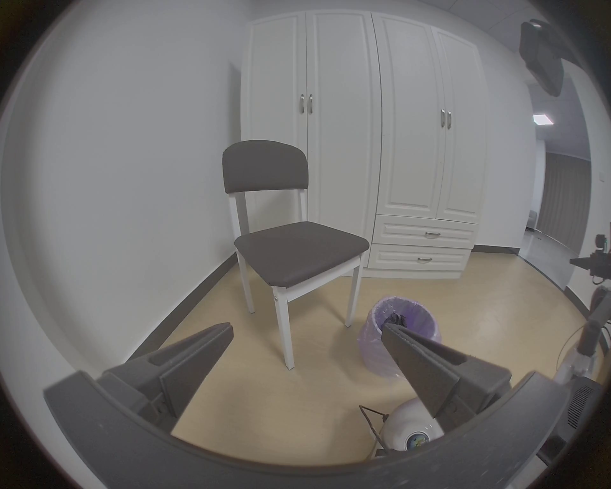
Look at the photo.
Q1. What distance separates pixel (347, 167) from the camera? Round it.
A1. Around 0.83 metres

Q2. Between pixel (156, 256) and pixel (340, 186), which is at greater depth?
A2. Pixel (340, 186)

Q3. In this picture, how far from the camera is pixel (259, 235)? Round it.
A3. Around 0.61 metres

